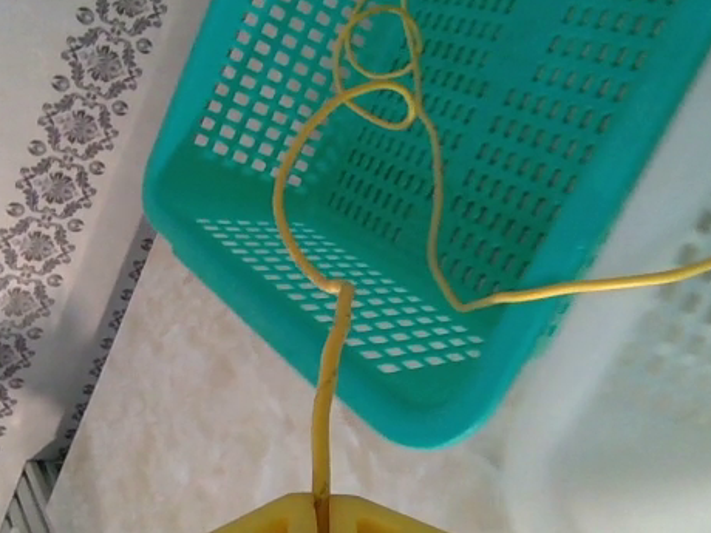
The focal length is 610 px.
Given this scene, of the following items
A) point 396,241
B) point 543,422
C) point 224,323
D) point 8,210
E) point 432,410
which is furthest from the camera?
point 8,210

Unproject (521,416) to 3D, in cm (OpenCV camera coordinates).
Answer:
(4.8, 4.3, 17.7)

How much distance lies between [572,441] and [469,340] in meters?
0.104

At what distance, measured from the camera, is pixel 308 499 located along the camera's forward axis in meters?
0.085

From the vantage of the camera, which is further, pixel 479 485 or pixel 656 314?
pixel 479 485

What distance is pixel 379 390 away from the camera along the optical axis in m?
0.215

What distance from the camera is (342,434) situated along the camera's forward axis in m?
0.356

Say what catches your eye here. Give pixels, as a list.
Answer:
- yellow cable (328, 385)

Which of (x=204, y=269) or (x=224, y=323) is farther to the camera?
(x=224, y=323)

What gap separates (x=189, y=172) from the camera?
35.8 centimetres

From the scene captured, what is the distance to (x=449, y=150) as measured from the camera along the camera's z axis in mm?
341

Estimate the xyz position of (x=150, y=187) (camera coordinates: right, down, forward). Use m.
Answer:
(-0.119, -0.046, 0.350)

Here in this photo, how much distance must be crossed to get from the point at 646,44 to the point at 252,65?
205 mm

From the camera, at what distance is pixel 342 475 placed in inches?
13.76

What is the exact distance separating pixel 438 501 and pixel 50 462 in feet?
1.709

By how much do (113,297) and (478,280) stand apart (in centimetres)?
44.5

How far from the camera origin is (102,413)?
1.787ft

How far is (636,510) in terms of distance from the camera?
177mm
